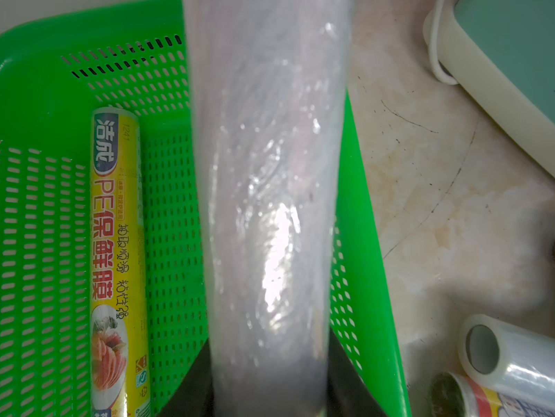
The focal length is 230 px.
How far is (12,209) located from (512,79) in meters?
0.408

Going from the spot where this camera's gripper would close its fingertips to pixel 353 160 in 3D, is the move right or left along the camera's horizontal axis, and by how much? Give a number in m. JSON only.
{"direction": "right", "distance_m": 0.048}

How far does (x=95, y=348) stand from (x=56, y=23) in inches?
8.50

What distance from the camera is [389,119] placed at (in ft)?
0.778

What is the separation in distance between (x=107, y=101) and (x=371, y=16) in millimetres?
278

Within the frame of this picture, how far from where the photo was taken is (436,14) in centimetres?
21.0

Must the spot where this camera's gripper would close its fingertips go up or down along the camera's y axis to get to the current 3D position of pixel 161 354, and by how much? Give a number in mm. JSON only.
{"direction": "down", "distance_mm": 73}

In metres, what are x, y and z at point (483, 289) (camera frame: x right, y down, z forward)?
(0.185, 0.068, 0.220)

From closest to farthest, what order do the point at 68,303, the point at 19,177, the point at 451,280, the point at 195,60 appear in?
the point at 195,60 < the point at 19,177 < the point at 68,303 < the point at 451,280

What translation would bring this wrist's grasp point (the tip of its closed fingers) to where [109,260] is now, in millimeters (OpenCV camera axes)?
(-128, -9, 81)

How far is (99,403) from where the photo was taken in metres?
0.167

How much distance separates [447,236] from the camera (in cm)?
22.5

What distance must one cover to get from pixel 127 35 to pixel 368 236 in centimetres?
20.2

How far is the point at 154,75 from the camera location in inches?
7.11

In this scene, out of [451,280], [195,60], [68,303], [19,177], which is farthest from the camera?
[451,280]

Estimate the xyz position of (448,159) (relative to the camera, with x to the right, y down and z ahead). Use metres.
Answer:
(0.167, -0.045, 0.233)

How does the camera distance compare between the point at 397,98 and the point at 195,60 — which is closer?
the point at 195,60

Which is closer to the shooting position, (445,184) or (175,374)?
(175,374)

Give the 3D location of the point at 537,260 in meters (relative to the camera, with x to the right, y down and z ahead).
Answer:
(0.237, 0.044, 0.224)

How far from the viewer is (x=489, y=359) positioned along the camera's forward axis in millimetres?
185

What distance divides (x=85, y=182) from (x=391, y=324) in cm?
26.9

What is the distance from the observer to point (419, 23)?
0.248m

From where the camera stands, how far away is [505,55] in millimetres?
196

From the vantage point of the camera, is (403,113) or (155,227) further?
(403,113)

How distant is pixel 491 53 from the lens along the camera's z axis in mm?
203

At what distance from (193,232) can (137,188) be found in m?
0.061

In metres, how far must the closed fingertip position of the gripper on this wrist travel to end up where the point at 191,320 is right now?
0.142
